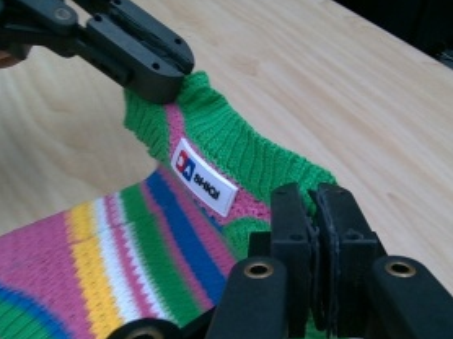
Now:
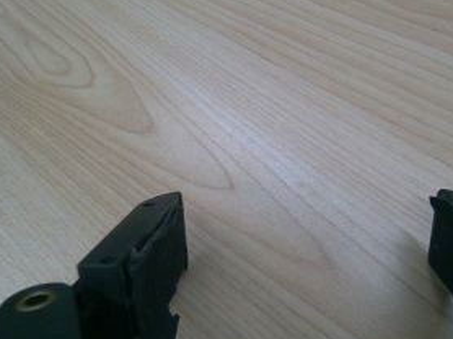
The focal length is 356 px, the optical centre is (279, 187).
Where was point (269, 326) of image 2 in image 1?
out of view
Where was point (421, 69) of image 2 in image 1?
out of view
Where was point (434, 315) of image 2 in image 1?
out of view
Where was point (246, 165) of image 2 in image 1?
out of view
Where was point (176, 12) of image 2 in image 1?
out of view
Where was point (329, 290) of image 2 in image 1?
out of view
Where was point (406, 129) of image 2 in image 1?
out of view
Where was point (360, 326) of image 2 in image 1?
out of view
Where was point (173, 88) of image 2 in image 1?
out of view
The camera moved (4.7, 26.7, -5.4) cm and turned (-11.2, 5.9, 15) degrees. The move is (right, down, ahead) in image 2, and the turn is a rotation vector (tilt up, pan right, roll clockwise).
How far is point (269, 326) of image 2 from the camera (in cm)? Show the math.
Match in image 1: out of view, so can't triangulate
Depth by eye: about 10.1 cm
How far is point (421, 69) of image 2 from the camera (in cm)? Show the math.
Match in image 1: out of view, so can't triangulate
Depth by eye: about 14.7 cm
